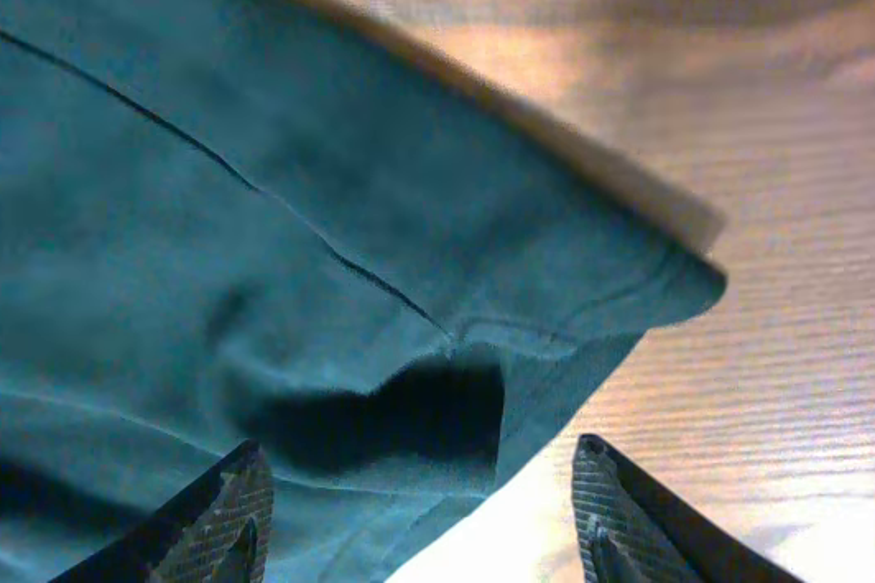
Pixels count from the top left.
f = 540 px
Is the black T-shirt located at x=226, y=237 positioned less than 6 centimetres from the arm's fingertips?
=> No
